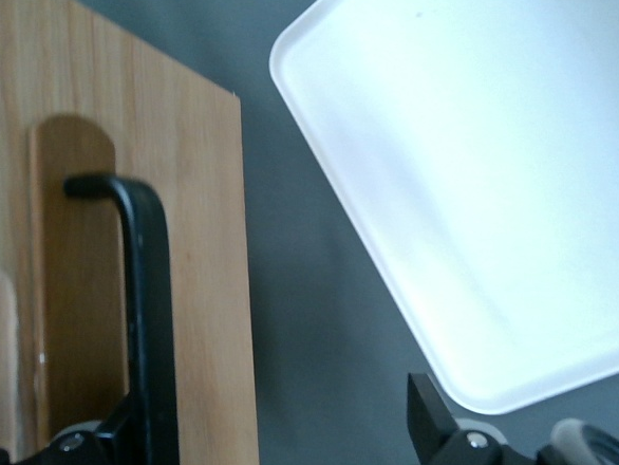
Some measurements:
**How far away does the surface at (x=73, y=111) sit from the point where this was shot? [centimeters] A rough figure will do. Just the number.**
15

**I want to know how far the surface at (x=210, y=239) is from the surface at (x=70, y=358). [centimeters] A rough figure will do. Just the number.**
9

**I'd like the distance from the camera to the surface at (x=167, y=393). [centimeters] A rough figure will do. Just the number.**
12

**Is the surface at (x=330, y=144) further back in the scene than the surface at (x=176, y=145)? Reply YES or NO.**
YES

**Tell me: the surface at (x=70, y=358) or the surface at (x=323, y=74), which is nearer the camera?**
surface at (x=70, y=358)

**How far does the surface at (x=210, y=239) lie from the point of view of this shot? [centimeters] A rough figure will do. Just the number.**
21

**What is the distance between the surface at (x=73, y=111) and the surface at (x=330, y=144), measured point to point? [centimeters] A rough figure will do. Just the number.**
25

